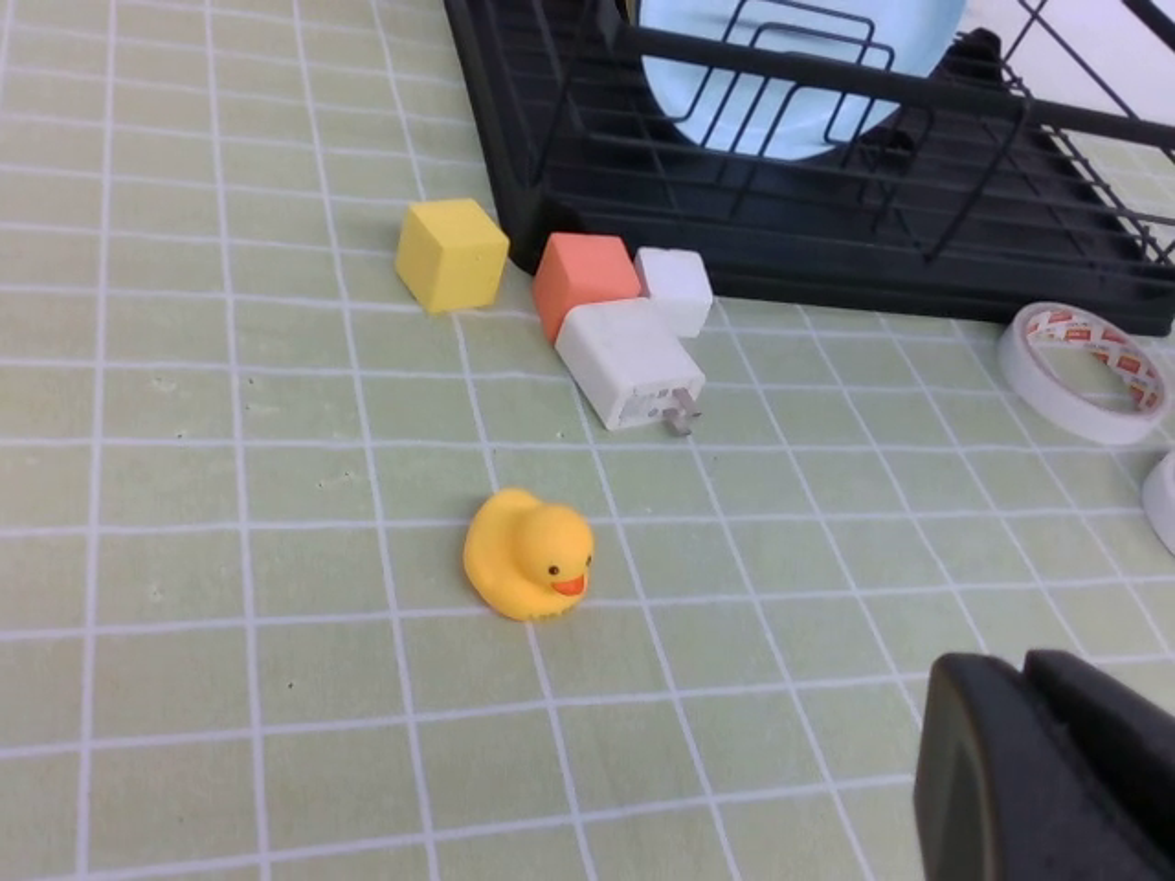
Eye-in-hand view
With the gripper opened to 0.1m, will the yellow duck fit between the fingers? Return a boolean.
True
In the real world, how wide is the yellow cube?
0.050m.
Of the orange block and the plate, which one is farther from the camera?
The plate.
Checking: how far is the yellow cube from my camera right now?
0.477m.
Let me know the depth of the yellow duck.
0.378m.
